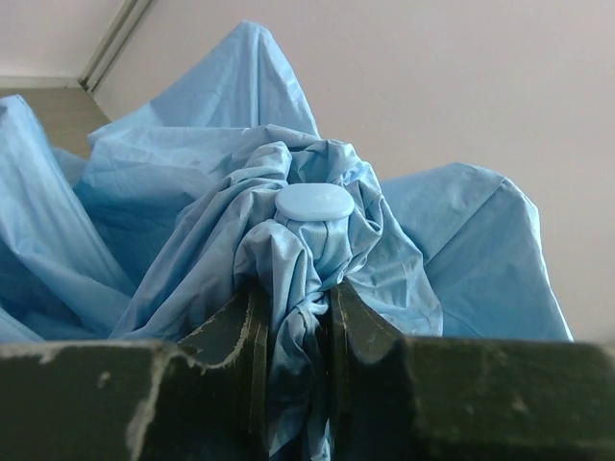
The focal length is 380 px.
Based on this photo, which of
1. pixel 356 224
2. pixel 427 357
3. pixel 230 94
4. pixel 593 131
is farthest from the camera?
pixel 593 131

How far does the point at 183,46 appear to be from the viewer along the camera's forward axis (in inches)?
27.63

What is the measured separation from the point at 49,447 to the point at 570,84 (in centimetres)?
68.3

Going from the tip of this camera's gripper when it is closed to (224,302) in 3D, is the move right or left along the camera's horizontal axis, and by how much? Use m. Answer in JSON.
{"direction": "left", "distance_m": 0.023}

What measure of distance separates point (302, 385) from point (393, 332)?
0.108ft

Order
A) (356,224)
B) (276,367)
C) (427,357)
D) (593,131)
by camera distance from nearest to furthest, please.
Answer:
1. (427,357)
2. (276,367)
3. (356,224)
4. (593,131)

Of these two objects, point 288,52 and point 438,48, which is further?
point 288,52

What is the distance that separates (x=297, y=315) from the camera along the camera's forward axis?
100 mm

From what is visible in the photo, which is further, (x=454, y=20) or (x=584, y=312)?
(x=584, y=312)

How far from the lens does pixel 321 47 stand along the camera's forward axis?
24.71 inches

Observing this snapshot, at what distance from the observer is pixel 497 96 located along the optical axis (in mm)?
569

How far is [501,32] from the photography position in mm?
542

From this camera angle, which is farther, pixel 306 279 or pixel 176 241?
pixel 176 241

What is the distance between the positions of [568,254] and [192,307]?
0.675m

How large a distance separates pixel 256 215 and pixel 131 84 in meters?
0.778

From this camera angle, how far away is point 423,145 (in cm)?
62.6

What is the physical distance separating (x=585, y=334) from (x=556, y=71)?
1.435 ft

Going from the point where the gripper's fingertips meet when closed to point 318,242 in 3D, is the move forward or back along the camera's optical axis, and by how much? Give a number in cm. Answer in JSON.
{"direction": "back", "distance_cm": 3.5}

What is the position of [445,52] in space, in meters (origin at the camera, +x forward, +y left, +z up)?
(0.572, -0.210, 0.276)

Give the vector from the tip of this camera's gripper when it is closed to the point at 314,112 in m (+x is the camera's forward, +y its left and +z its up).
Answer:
(0.516, -0.014, 0.230)

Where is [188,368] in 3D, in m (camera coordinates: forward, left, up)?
(0.042, 0.013, -0.015)

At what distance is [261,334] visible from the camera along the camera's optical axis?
0.096 metres

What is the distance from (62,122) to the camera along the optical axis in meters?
0.676

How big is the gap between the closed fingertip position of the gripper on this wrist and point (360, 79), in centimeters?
55.5

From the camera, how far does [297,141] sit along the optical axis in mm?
165

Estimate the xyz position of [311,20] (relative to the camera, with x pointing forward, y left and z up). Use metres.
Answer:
(0.619, -0.006, 0.350)

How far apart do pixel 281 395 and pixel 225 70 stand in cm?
20.3
